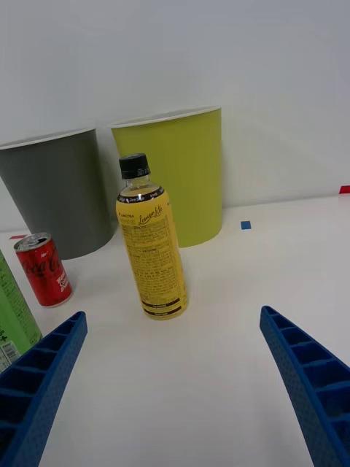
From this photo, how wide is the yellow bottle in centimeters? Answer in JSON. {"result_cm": 6.2}
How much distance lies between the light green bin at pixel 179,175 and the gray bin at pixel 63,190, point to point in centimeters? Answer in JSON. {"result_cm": 21.1}
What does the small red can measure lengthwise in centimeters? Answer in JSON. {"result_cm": 11.4}
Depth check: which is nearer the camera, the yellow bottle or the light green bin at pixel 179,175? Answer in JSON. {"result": "yellow bottle"}
